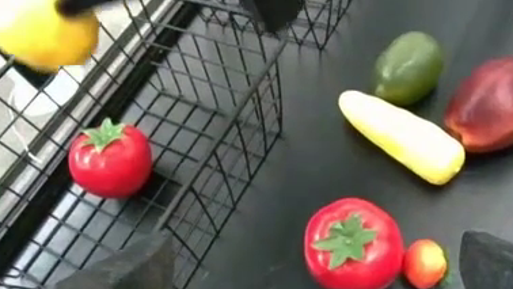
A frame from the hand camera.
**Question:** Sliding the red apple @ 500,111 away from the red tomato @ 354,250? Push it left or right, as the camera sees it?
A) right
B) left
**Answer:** A

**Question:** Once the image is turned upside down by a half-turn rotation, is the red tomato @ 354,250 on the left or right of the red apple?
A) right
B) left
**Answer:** A

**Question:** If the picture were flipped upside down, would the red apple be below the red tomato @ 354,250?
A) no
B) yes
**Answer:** B

